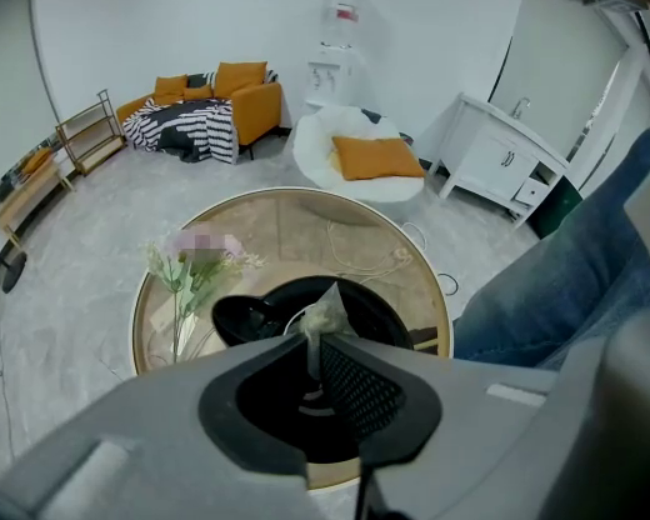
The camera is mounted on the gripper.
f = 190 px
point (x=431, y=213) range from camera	1.281 m.
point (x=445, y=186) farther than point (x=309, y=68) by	0.424 m.
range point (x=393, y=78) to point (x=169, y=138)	2.035 m.
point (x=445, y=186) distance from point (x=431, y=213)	0.330 m.
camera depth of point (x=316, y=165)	0.986 m.
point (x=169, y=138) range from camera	1.171 m.
